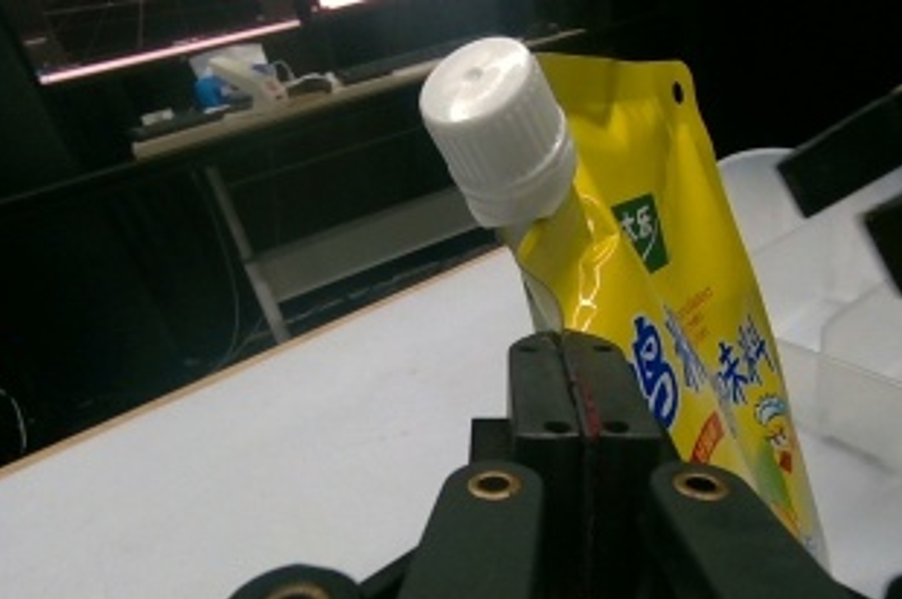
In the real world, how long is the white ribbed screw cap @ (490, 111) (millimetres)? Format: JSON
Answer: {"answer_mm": 34}
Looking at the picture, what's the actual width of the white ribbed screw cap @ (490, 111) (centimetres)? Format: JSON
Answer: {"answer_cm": 2.3}
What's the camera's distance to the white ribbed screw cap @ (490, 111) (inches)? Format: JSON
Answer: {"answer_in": 4.2}
